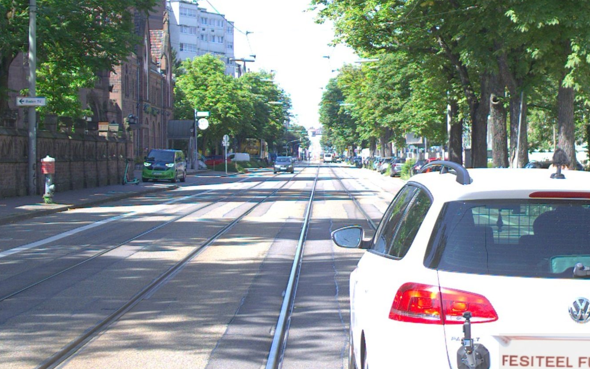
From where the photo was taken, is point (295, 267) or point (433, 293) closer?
point (433, 293)

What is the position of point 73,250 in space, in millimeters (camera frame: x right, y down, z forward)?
(-3574, 1065, 24564)

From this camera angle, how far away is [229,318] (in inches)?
547

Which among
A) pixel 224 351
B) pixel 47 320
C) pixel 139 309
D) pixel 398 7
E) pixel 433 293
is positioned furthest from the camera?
pixel 398 7

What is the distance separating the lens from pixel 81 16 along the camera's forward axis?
187 ft

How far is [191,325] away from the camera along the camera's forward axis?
44.9 ft

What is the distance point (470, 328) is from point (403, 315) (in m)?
0.29

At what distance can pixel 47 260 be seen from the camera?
2222cm

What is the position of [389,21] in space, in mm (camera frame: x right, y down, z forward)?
(3825, -6546, 61303)

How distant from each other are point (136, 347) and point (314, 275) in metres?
7.57

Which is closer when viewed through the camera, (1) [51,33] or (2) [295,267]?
(2) [295,267]

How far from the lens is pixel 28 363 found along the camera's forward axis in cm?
1140

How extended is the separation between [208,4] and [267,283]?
42.4 m

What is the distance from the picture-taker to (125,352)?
38.1 feet

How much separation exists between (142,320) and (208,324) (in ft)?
3.54

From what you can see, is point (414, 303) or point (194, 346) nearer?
point (414, 303)

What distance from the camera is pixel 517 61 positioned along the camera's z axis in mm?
45654

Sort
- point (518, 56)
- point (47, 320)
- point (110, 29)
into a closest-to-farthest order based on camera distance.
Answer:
point (47, 320) → point (518, 56) → point (110, 29)

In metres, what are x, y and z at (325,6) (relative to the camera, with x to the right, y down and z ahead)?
(1.34, -7.85, 67.26)

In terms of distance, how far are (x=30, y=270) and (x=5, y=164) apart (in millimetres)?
26836

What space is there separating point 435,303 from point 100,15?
51.6 meters

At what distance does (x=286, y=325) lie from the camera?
13800mm

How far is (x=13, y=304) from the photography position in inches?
614
